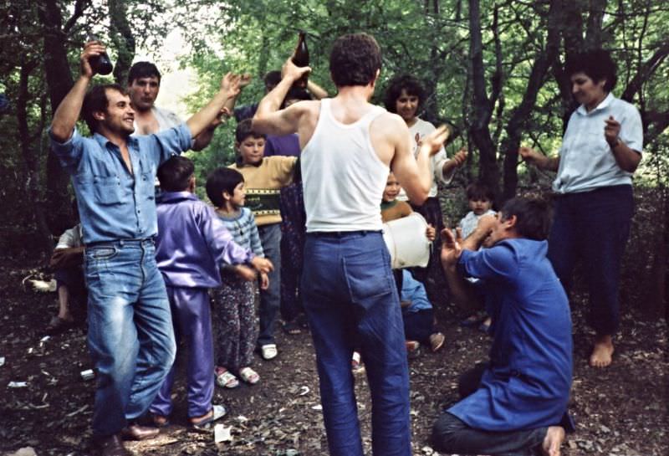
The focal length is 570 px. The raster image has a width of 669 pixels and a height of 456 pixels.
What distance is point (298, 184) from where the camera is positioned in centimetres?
480

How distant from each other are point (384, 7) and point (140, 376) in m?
4.04

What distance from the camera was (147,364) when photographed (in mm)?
3477

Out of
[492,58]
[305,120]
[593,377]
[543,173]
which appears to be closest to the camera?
[305,120]

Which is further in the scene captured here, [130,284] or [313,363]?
[313,363]

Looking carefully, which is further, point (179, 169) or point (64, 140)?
point (179, 169)

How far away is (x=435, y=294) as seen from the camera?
18.9 ft

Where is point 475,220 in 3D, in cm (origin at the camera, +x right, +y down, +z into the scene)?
(129, -7, 525)

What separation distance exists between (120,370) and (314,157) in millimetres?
1676

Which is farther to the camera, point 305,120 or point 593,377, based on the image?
point 593,377

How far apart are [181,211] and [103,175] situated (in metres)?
0.63

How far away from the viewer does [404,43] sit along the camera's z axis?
17.7 feet

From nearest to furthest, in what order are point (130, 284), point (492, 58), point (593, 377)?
point (130, 284)
point (593, 377)
point (492, 58)

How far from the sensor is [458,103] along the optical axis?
20.0 ft

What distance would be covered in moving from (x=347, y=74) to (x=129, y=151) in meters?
1.50

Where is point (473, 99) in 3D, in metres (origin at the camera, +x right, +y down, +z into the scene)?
(1.37, -1.26, 5.66)

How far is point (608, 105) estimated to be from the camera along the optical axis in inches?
163

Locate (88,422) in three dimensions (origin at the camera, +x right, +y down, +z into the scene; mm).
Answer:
(-1695, 1336, 3951)

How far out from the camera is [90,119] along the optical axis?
11.0ft

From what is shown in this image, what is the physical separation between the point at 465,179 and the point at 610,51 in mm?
2445

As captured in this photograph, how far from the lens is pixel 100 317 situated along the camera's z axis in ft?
10.5

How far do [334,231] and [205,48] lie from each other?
5.15m

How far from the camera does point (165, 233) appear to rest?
374cm
